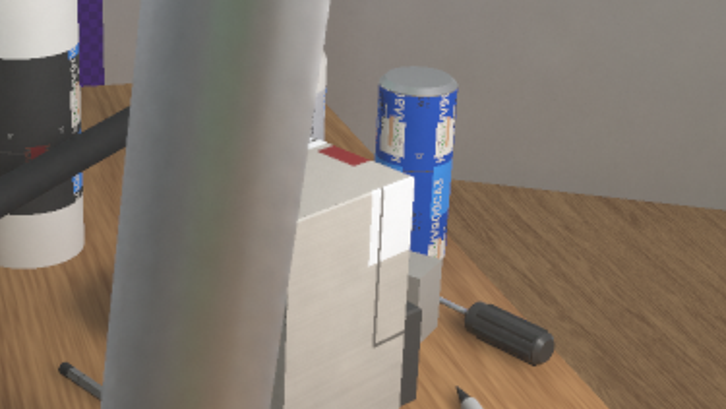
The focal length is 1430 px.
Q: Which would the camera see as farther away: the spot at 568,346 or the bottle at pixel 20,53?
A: the spot at 568,346
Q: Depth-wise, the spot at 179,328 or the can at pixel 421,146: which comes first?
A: the spot at 179,328
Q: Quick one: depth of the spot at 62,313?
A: 91.8 centimetres
